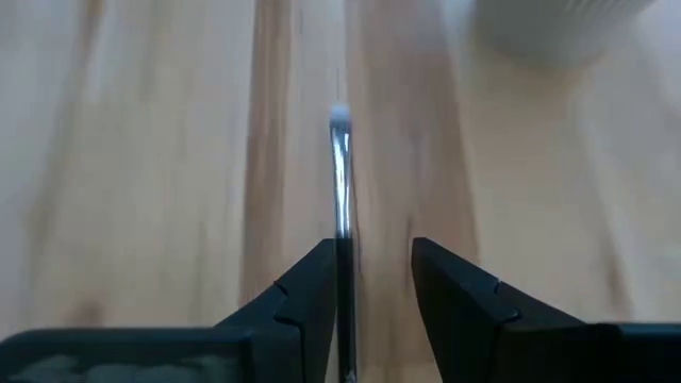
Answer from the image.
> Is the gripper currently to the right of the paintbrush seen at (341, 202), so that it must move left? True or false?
True
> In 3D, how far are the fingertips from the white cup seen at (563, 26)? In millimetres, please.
105
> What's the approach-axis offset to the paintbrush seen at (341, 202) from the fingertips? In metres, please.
0.027
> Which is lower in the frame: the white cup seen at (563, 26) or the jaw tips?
The jaw tips
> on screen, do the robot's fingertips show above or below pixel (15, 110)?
Below
